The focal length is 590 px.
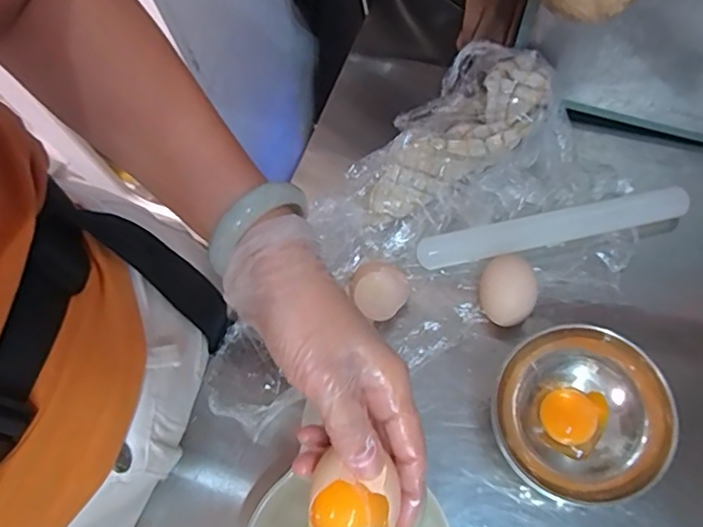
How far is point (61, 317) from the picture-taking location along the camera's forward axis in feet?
1.022

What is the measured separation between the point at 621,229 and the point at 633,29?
150 mm

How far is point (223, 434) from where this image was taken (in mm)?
461

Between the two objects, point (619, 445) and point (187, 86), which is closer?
point (187, 86)

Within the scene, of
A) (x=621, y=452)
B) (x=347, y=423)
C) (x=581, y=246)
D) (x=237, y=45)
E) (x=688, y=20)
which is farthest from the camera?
(x=237, y=45)

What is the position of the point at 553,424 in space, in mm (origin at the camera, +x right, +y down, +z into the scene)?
(143, 114, 406)

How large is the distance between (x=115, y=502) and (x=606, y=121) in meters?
0.486

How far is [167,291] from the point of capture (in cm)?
38.8

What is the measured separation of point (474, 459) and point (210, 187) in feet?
0.885

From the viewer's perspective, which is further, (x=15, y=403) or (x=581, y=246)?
(x=581, y=246)

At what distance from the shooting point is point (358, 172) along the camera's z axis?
0.479 metres

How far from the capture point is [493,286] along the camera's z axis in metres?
0.439

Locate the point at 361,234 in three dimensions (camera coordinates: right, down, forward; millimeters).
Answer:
(9, -23, 479)

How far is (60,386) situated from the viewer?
0.300m

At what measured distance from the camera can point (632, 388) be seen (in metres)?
0.378

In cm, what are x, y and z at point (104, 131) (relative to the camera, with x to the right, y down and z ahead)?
(-13.0, -7.0, 32.2)

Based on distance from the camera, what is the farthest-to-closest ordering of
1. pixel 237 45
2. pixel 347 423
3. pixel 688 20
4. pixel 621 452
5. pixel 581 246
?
1. pixel 237 45
2. pixel 581 246
3. pixel 688 20
4. pixel 621 452
5. pixel 347 423

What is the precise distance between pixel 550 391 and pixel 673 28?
0.272m

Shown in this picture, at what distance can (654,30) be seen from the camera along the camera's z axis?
0.418m

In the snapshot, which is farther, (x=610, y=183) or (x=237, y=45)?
(x=237, y=45)

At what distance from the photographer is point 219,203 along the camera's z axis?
0.304 meters

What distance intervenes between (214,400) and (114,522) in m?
0.101

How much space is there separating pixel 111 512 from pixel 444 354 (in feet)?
0.815
